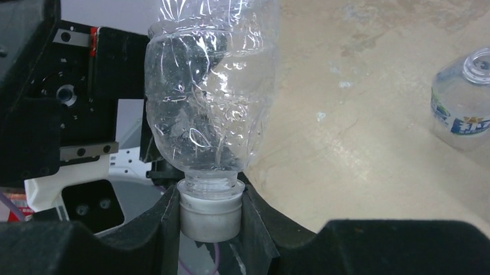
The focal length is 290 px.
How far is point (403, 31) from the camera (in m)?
0.48
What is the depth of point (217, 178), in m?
0.12
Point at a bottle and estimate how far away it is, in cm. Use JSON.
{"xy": [212, 61], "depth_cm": 11.0}
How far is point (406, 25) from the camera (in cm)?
47.8
